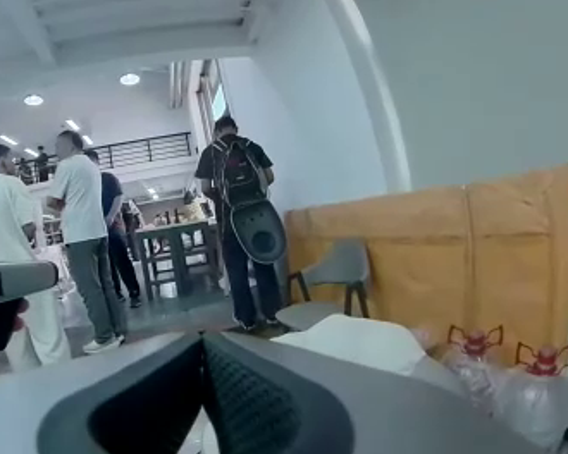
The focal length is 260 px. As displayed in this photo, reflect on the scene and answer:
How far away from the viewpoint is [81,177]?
1.401m

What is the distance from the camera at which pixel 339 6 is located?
135.4 centimetres

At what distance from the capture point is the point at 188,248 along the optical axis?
286.0 cm

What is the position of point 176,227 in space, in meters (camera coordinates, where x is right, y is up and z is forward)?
(-1.118, -0.021, 2.569)

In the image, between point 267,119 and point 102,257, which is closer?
point 102,257

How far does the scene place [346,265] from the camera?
158.4cm

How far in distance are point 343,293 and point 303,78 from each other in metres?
1.528

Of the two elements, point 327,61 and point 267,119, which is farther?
point 267,119

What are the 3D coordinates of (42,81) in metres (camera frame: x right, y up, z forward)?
(-2.103, 1.344, 1.448)

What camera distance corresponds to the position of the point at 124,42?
169.3cm

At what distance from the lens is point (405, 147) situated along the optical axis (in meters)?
1.444

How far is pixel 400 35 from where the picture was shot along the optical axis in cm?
121.5

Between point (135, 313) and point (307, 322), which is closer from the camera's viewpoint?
point (307, 322)

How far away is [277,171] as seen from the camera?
251.7cm

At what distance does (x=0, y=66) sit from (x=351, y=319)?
3358 mm

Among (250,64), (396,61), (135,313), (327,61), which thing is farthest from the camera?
(250,64)

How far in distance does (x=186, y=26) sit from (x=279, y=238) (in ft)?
7.041

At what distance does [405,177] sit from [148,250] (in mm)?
2405

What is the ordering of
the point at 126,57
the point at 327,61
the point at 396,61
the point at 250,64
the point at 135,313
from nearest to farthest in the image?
the point at 396,61
the point at 327,61
the point at 126,57
the point at 135,313
the point at 250,64

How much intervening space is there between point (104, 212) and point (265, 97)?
1860 millimetres

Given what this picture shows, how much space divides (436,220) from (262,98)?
6.575 feet

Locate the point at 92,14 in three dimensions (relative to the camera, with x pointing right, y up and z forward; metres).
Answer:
(-1.411, 1.741, 1.291)

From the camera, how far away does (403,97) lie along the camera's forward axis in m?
1.352
